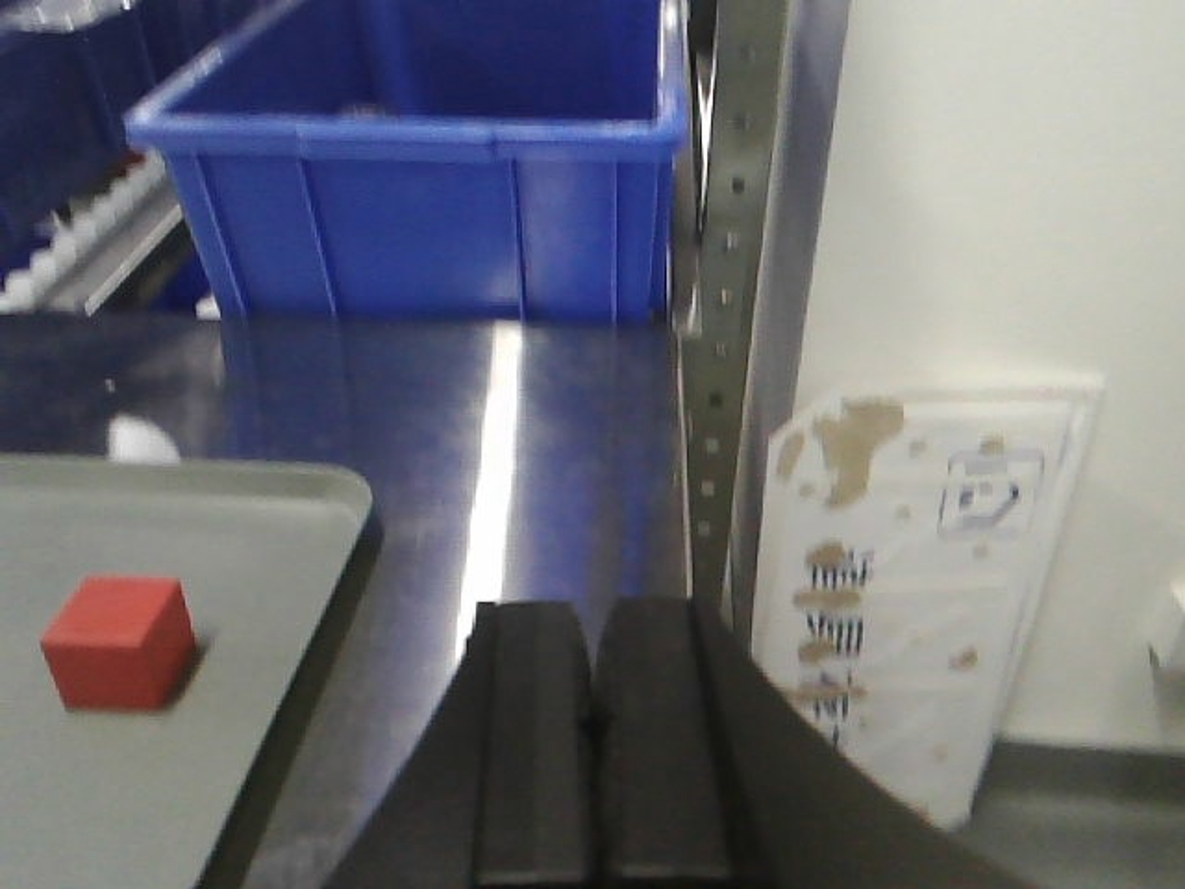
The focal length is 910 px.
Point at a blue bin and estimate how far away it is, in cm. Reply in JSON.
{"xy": [389, 158], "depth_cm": 56.0}
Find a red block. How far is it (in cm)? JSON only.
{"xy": [117, 647], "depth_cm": 31.9}
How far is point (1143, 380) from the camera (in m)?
0.853
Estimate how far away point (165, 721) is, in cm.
33.5
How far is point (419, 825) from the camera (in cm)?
7.7
